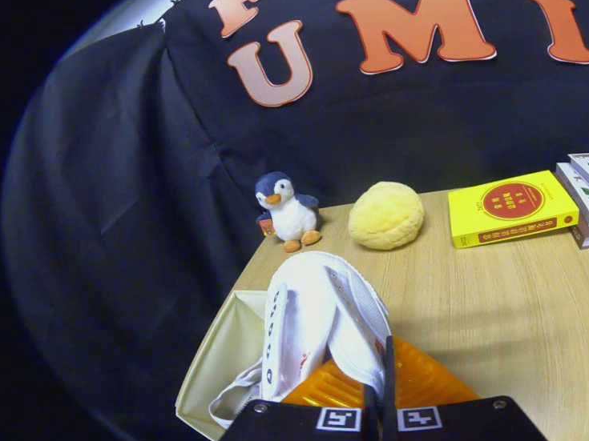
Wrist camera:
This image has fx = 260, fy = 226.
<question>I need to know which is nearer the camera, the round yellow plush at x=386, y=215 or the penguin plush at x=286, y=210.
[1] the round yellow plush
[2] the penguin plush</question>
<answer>[1] the round yellow plush</answer>
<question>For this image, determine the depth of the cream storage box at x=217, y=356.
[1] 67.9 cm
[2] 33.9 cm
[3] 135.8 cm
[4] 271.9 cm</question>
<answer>[2] 33.9 cm</answer>
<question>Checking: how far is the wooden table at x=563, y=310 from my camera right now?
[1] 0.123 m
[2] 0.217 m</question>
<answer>[2] 0.217 m</answer>
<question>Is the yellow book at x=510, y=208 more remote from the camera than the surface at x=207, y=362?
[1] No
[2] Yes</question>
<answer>[2] Yes</answer>
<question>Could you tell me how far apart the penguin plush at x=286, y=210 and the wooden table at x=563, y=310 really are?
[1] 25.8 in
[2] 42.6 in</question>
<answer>[1] 25.8 in</answer>
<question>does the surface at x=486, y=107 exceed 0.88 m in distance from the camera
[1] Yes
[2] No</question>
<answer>[2] No</answer>
